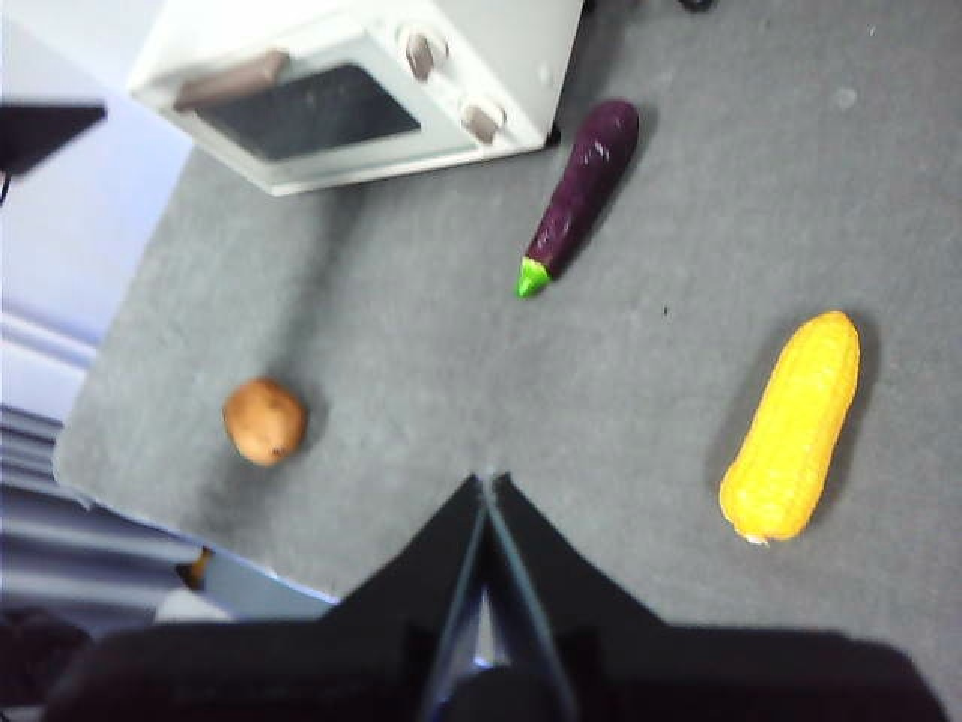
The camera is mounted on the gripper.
> How far should the jaws open to grab the potato at pixel (x=266, y=420)? No need to be exact. Reply in plain English.
The width of the potato at pixel (x=266, y=420) is 82 millimeters.
> Work out how far the potato at pixel (x=266, y=420) is from the camera's viewpoint. No need to be exact. Reply in plain English.
Along the camera's viewing axis, the potato at pixel (x=266, y=420) is 580 millimeters out.
> I want to know how far the table at pixel (x=393, y=391) is from the camera. No need to be exact. Reply in plain English.
The table at pixel (x=393, y=391) has a depth from the camera of 583 millimeters.
